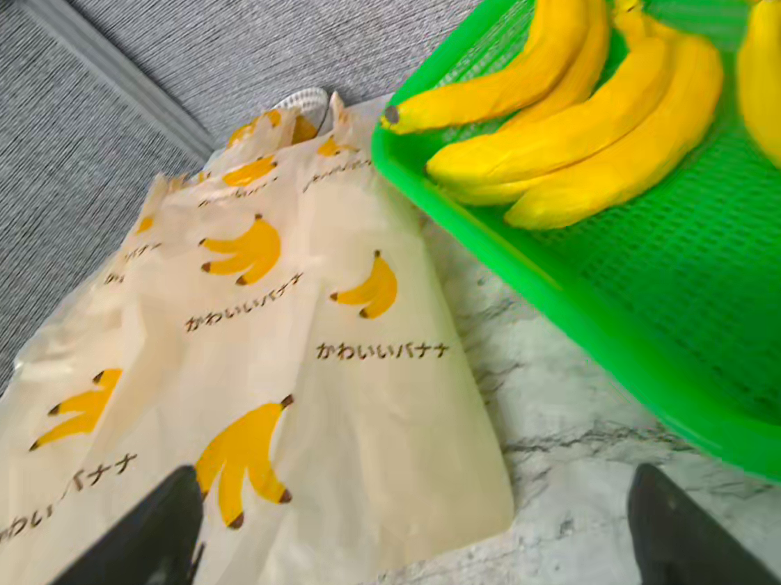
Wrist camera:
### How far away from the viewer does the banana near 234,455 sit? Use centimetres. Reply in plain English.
The photo places the banana near 234,455 at a depth of 26.5 centimetres.

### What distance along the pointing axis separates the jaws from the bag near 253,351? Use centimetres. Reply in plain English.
Measured along the approach axis, the fingertips are short of the bag near 253,351 by 18.5 centimetres.

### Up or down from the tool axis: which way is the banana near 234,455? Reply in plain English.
To aim directly at the banana near 234,455, the end effector must shift, in its own frame, down.

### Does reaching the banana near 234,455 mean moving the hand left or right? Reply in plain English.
In this image, the banana near 234,455 sits on the gripper's left.

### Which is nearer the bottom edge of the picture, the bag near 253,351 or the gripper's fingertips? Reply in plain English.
The gripper's fingertips are nearer the bottom of the picture than the bag near 253,351.

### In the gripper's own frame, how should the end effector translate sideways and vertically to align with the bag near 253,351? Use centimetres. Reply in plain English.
To line the gripper up with the bag near 253,351 in its own frame, it should move 11.1 centimetres left and 12.1 centimetres down.

